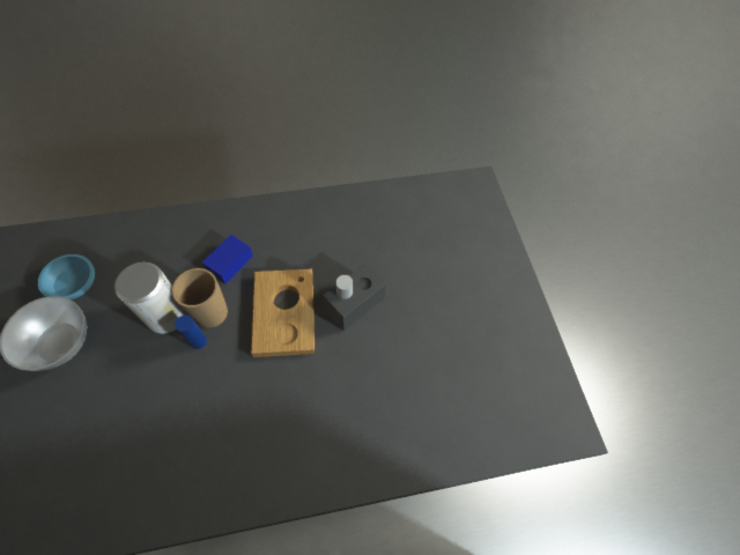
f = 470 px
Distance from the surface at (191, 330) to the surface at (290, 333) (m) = 0.149
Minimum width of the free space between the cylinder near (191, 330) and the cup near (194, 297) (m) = 0.007
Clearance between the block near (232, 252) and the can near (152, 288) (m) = 0.065
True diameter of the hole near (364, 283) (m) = 0.023
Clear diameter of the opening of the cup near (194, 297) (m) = 0.059
